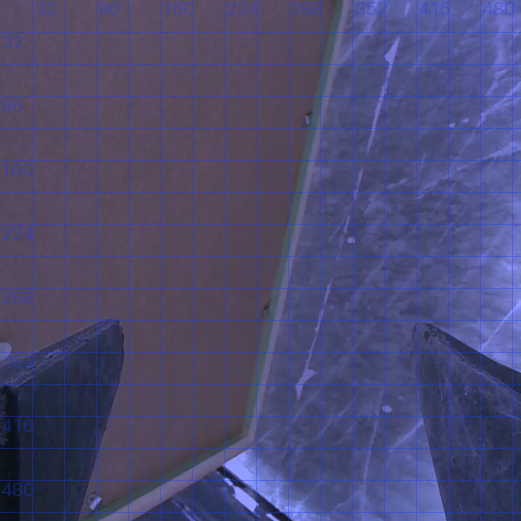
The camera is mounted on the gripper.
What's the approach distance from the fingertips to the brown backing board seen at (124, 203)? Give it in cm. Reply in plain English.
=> Looking down the gripper's axis, the fingertips are behind the brown backing board seen at (124, 203) by 11.6 centimeters.
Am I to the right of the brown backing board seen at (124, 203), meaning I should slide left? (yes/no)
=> Yes
